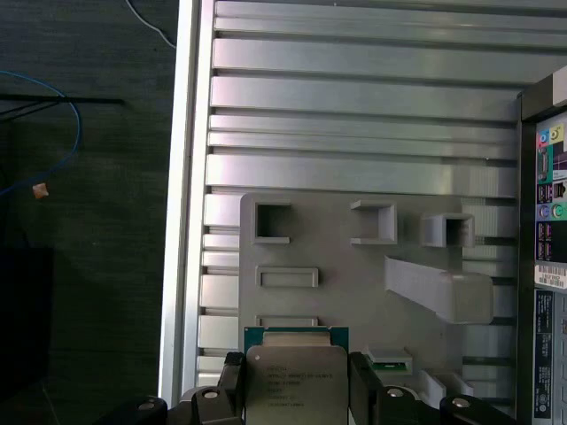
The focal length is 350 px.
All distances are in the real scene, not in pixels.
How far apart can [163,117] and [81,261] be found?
55.7cm

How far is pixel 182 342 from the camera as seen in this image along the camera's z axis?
0.347m

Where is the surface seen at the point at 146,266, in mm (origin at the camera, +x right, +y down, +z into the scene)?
(-459, 164, 1167)

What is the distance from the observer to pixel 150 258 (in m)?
1.169

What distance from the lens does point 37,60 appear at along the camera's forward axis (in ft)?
3.908

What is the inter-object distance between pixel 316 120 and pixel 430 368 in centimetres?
26.8

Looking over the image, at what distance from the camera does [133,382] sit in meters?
1.150

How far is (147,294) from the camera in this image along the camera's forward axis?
116.2 cm

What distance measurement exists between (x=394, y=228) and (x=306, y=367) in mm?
190

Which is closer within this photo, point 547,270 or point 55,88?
point 547,270

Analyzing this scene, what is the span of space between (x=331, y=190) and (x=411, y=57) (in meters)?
0.159

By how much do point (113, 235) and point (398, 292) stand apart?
1092mm

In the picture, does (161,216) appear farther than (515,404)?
Yes

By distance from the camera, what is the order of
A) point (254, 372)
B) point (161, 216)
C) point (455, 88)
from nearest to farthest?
1. point (254, 372)
2. point (455, 88)
3. point (161, 216)

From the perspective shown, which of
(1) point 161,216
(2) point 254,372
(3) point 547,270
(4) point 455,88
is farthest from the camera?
(1) point 161,216

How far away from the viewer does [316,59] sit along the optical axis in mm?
352

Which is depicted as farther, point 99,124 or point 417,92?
point 99,124

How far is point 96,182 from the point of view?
1178mm

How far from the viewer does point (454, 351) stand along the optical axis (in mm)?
338

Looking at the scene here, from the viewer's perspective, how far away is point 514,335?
0.335 meters

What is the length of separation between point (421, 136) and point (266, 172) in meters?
0.160

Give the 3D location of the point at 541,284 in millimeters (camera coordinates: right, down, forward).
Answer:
(239, 63, 321)

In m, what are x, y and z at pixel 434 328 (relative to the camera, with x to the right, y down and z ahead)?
(0.147, 0.109, 0.339)
